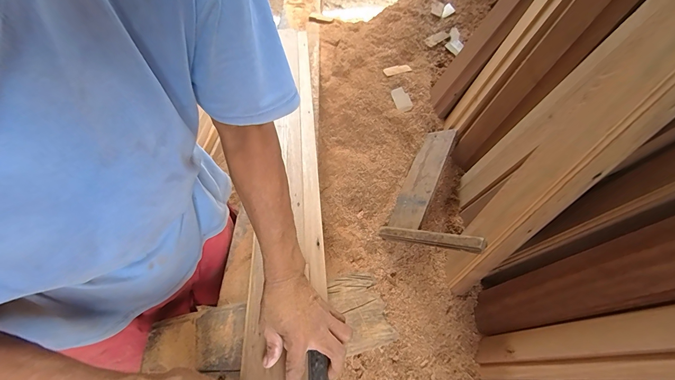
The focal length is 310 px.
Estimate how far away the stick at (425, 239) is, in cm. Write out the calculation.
Opposite edges: (378, 233), (486, 246)
Physical size: about 27.6 cm
Size in the image = sqrt((486 - 378)^2 + (246 - 233)^2) = 109 px
Depth = focal length * physical size / size in the image = 310 * 27.6 / 109 = 78.5 cm
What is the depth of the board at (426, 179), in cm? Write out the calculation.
Opposite edges: (443, 130), (403, 228)
Physical size: about 32.4 cm
Size in the image = sqrt((443 - 403)^2 + (228 - 130)^2) = 106 px
Depth = focal length * physical size / size in the image = 310 * 32.4 / 106 = 94.8 cm
